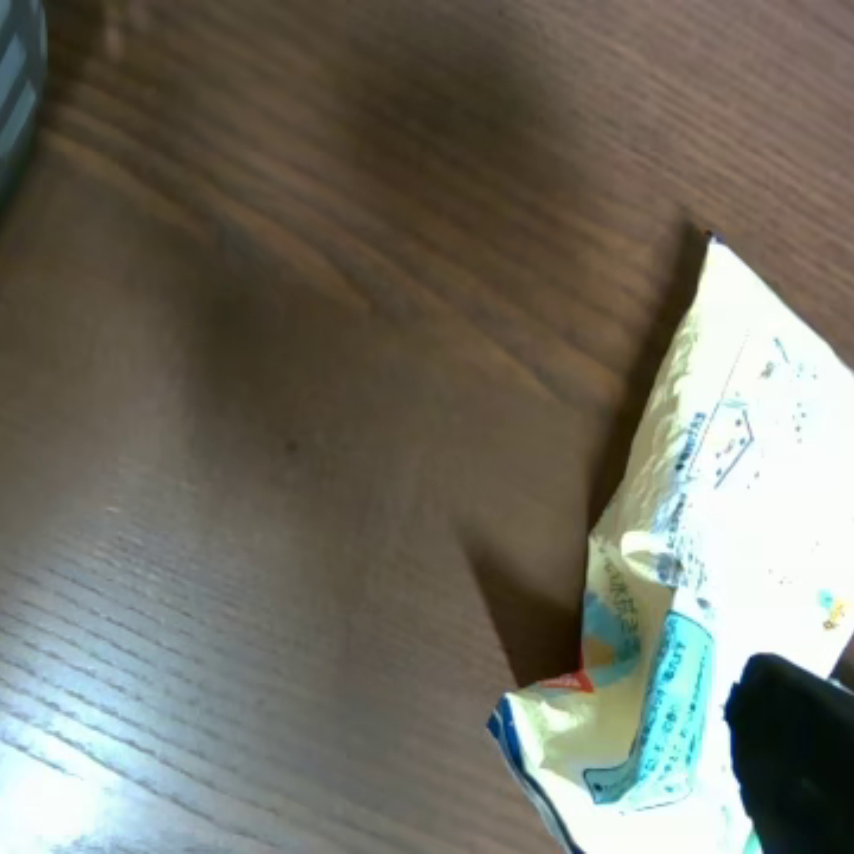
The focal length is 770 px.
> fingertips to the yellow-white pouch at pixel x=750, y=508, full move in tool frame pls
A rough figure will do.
The gripper should go 13cm right, 6cm down and 14cm forward.
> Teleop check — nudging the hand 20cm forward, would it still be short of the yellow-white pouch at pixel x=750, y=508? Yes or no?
no
